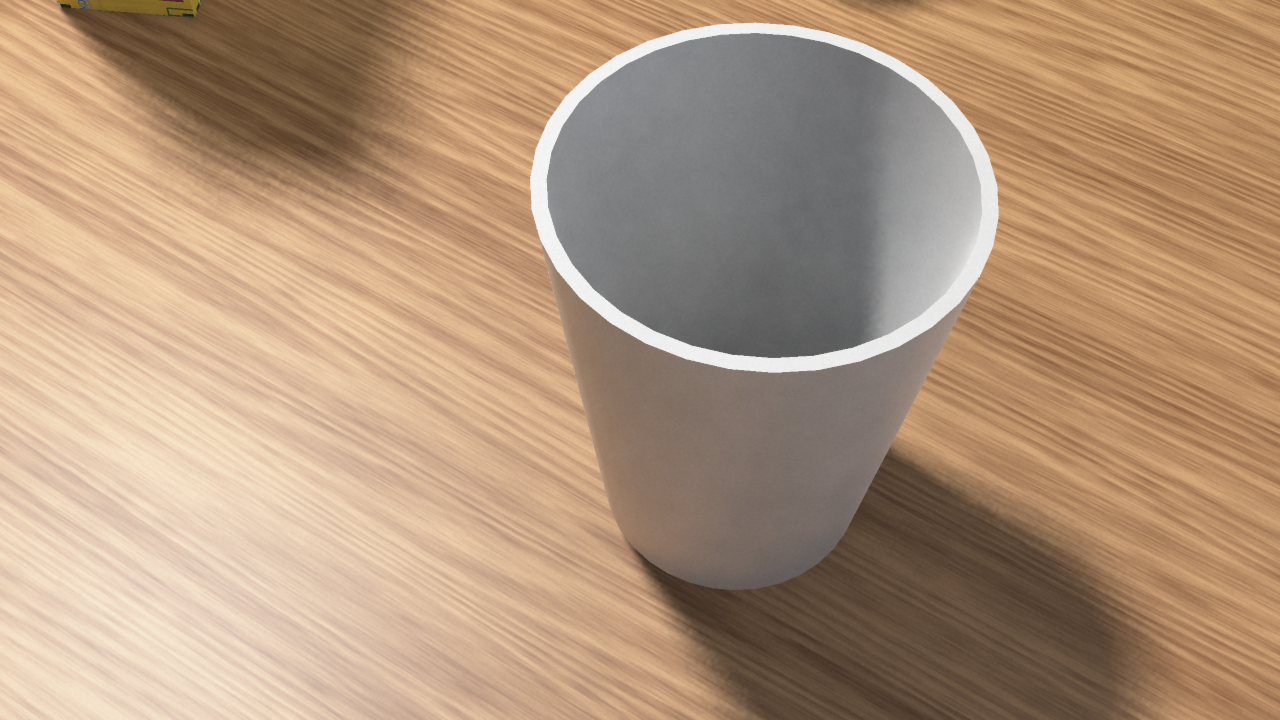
Question: Estimate the distance from the camera to the cup at [755, 256]. Answer in centimeters. Roughly is fine. Leave out the unit.
Answer: 35

Question: The cup at [755, 256] from the spot at pixel [589, 249], distance? Answer in centimeters. Roughly is fine. Leave out the unit.
Answer: 5

Question: Judging by depth only, is the spot at pixel [395, 368] nearer to the viewer than the spot at pixel [611, 256]? Write 1 for yes and 0 for no.
Answer: 0

Question: Give the range difference of the spot at pixel [268, 66] relative to the spot at pixel [378, 603]. Answer in centimeters. Roughly is fine. Leave out the unit.
Answer: 10

Question: Guess how far the spot at pixel [888, 217] is from the lens. Answer in centimeters. Roughly is fine. Leave out the unit.
Answer: 32

Question: What's the distance to the spot at pixel [589, 249] from the camera position? Answer in centimeters. Roughly is fine. Leave out the unit.
Answer: 32

Question: Say the depth of the spot at pixel [525, 453]. Answer in centimeters. Roughly is fine. Leave out the unit.
Answer: 37

Question: How far off is the spot at pixel [378, 603] from the spot at pixel [611, 256]? Answer in centimeters. Roughly is fine. Leave out the unit.
Answer: 9

